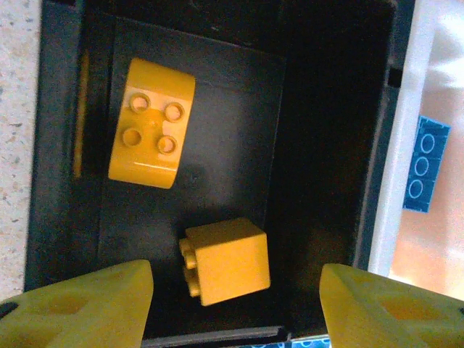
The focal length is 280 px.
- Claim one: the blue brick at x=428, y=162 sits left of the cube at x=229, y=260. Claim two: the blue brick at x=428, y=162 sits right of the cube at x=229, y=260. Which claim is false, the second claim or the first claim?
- The first claim.
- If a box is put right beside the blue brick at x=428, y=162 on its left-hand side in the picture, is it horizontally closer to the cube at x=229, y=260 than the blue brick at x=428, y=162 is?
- Yes.
